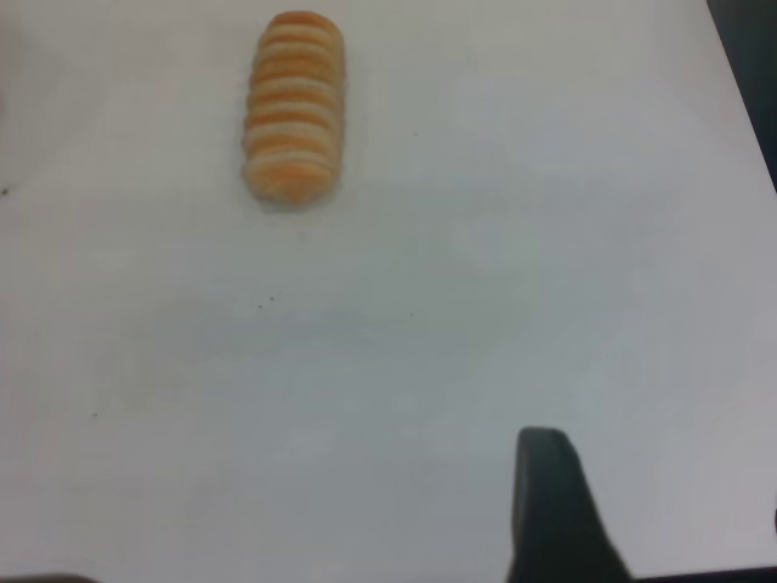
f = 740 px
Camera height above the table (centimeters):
42.3
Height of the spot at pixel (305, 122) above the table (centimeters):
4.7
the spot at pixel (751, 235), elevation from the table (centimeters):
0.0
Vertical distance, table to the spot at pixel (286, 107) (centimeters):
4.7
